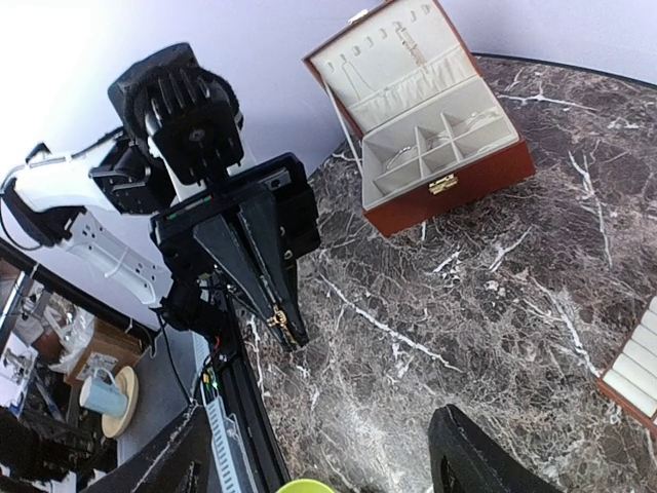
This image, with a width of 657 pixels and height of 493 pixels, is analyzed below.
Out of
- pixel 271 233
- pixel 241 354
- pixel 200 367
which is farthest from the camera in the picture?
pixel 200 367

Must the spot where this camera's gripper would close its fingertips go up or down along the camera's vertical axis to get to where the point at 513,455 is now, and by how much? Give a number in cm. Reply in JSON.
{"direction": "down", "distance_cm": 13.0}

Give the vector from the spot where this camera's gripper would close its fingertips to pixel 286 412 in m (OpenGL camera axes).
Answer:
(-0.043, -0.169, -0.342)

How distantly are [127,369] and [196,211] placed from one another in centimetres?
80.9

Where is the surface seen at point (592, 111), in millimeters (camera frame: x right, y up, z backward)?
(371, 184, -352)

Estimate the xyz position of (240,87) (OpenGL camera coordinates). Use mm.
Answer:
(-159, 325, -658)

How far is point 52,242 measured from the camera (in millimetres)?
394

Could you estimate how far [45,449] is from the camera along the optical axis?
70.97 inches

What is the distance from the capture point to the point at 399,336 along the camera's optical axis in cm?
39.3

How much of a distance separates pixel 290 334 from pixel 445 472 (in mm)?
100

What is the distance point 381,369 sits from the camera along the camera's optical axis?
0.384 metres

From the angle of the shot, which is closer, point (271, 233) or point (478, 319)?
point (271, 233)

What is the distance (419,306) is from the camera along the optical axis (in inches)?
15.71

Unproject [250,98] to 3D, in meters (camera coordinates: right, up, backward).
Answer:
(-0.140, 0.309, -0.676)

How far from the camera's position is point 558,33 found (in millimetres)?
398

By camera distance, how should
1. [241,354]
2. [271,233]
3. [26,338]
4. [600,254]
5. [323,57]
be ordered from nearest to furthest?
[271,233], [600,254], [323,57], [241,354], [26,338]

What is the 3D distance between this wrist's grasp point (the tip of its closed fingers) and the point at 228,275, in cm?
10.0

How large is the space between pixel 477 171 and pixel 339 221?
0.262 metres

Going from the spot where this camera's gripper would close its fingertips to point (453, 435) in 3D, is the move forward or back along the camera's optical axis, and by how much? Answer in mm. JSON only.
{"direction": "back", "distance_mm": 21}

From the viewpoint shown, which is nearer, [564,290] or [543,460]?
[543,460]

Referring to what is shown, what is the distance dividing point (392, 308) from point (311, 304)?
0.143 m

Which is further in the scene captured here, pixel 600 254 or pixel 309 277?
pixel 309 277

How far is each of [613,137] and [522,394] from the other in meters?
0.328

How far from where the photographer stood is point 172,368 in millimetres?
683

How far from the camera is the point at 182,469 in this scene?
69 mm

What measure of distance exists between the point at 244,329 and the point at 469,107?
52.7cm

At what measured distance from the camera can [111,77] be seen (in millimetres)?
542
